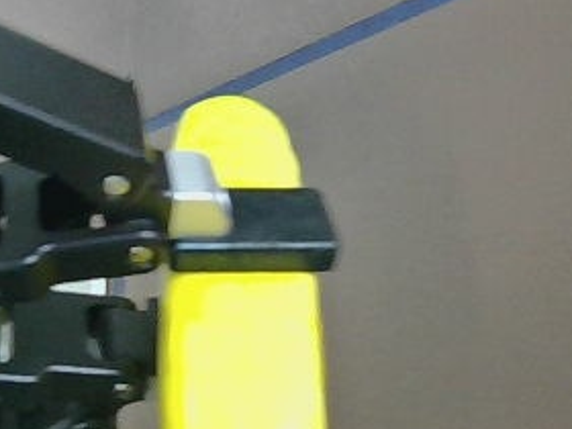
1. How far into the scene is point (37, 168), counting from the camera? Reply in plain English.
18.0 centimeters or so.
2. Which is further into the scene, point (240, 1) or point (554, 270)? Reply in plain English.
Farther: point (240, 1)
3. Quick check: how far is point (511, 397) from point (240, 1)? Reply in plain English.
Somewhere around 27.8 centimeters.
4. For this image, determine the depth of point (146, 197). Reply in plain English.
Maybe 19.1 centimeters.
